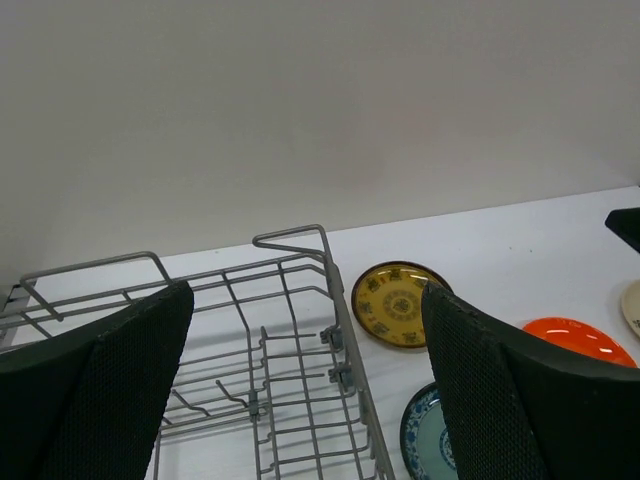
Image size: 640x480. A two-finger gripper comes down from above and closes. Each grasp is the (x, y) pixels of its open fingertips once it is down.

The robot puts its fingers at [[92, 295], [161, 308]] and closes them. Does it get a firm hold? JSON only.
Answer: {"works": false, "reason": "blocked"}

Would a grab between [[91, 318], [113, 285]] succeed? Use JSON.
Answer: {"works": true}

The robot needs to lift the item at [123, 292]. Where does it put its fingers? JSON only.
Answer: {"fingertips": [[99, 320], [119, 282]]}

